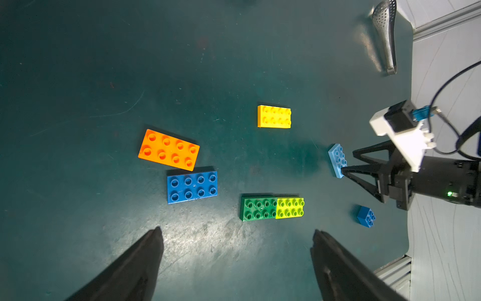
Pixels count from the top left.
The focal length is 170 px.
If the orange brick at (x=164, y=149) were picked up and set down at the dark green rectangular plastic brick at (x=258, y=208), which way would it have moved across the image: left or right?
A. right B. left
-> A.
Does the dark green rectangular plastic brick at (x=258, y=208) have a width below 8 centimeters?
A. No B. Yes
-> B.
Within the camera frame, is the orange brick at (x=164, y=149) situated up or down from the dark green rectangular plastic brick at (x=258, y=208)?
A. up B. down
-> A.
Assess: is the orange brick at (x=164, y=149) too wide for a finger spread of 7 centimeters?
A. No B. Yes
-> A.
